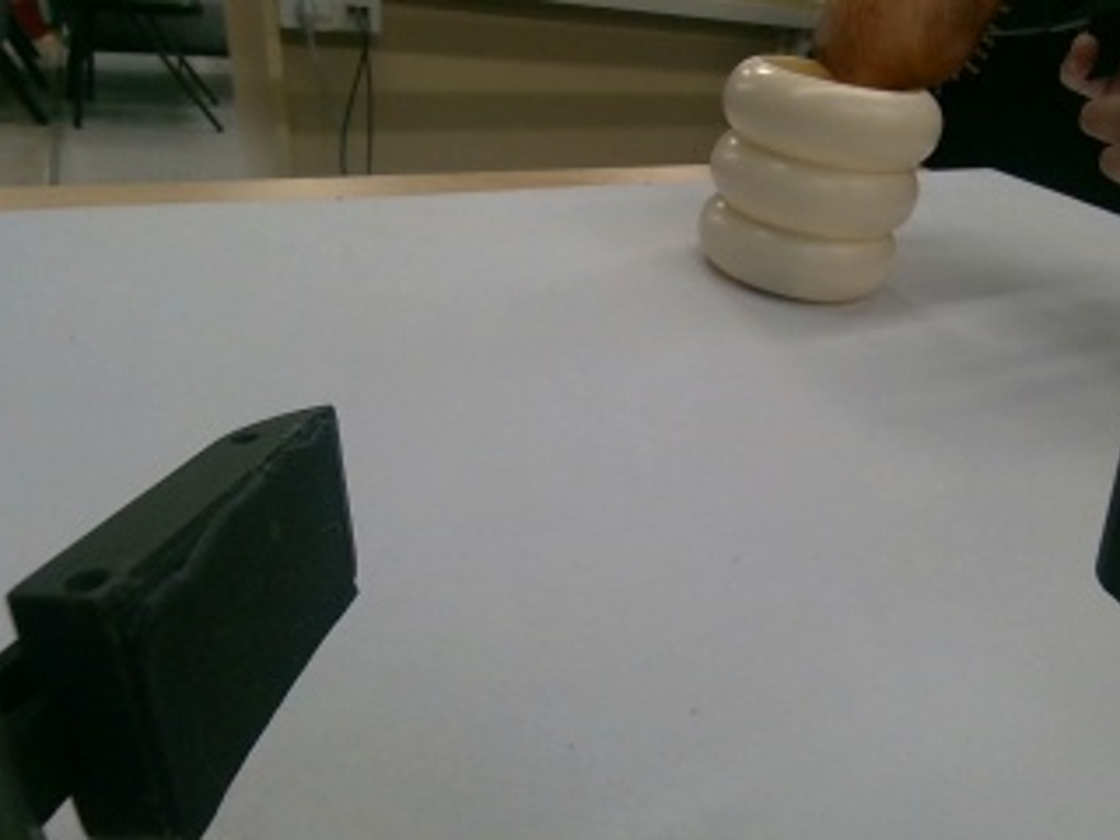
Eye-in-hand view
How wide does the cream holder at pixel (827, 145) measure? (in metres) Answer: ~0.098 m
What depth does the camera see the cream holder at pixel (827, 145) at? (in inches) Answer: ~13.1 in
